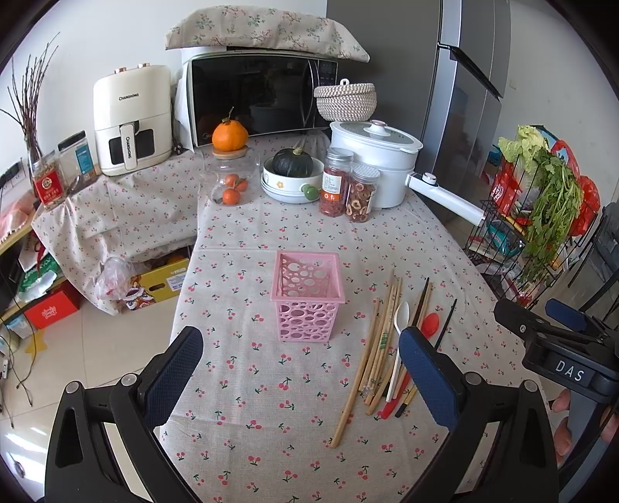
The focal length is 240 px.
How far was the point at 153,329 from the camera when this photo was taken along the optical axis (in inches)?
24.29

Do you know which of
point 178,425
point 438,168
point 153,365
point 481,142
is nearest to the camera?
point 153,365

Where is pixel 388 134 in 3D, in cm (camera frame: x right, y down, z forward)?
(21.0, -31.2, 49.6)

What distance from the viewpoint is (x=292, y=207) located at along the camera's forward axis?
0.550 metres

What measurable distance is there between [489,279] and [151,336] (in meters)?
1.027

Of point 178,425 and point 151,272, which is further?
point 151,272

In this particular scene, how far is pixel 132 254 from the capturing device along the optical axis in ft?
1.765

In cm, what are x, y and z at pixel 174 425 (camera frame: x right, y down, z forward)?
(-15.3, 19.6, 20.2)

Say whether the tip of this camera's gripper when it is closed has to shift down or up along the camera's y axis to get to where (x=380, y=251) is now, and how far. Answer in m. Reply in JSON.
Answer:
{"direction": "up", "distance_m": 0.055}

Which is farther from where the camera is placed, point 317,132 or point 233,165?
point 317,132

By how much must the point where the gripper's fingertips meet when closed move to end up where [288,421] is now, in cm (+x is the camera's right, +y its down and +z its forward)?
(-1.6, 15.0, 9.9)

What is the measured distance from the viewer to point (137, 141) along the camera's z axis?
17.45 inches

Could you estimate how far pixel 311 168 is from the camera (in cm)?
54.1

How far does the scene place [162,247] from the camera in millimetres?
620

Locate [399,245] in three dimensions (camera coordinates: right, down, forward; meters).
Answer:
(0.208, -0.033, 0.478)

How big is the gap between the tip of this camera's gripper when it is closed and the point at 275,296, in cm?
11.4

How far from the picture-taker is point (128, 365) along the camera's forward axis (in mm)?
516

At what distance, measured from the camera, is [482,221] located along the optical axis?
0.415 meters

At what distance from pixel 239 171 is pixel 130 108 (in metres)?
0.351

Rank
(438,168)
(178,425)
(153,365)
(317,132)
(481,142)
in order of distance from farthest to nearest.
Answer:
1. (481,142)
2. (317,132)
3. (438,168)
4. (178,425)
5. (153,365)

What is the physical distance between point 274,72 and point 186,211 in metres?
0.476

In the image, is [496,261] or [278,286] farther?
[496,261]

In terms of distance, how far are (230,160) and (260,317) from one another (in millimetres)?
352

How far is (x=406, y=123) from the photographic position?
65.1 centimetres

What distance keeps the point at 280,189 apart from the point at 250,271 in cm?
22.2

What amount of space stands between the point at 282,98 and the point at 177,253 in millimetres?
575

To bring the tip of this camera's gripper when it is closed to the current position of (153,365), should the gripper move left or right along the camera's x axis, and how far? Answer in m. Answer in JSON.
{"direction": "left", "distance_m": 0.056}
